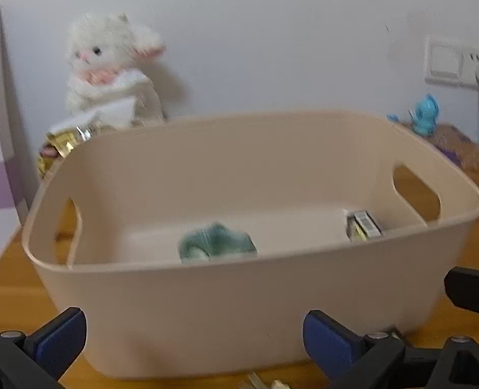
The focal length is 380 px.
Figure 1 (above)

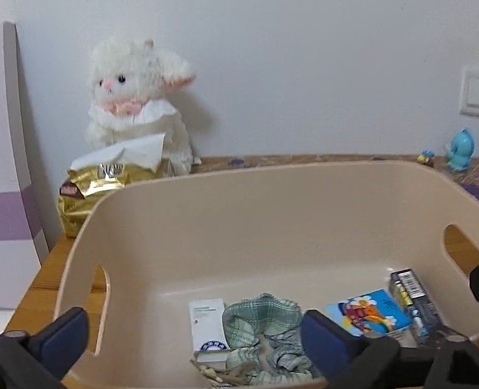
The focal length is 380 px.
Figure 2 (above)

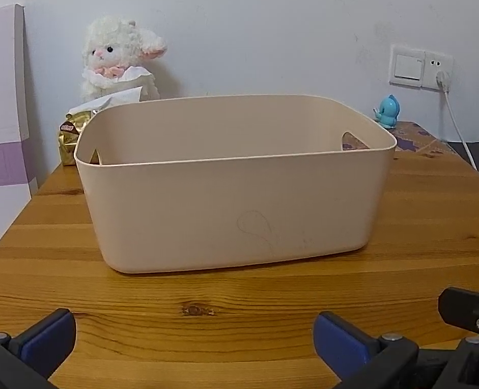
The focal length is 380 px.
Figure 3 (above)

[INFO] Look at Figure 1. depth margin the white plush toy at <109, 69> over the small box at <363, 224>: 16.3 cm.
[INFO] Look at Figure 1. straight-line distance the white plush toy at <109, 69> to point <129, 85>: 4.5 cm.
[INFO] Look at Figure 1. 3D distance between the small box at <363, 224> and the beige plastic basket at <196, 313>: 21.3 cm.
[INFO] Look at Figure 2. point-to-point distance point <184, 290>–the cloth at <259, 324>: 11.1 cm.
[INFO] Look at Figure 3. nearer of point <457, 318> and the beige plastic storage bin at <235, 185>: Point <457, 318>.
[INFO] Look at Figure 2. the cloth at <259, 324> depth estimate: 25.2 cm.
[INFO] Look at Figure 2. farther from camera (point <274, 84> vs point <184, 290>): Point <274, 84>.
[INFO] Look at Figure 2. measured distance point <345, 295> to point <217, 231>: 13.4 cm.
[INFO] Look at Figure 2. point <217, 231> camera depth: 32.4 cm.
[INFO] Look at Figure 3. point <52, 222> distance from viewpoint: 41.5 cm.
